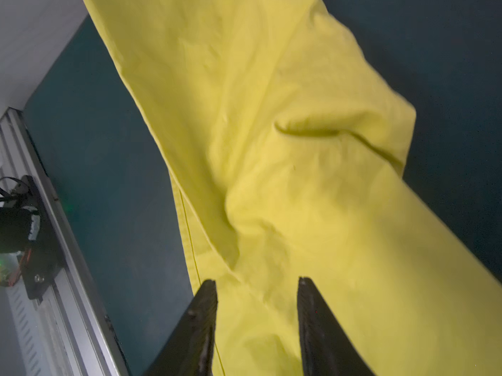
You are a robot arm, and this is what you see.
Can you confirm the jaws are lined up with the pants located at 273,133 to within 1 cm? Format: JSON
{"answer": false}
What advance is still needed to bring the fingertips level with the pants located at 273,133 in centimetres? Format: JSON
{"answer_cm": 11.1}
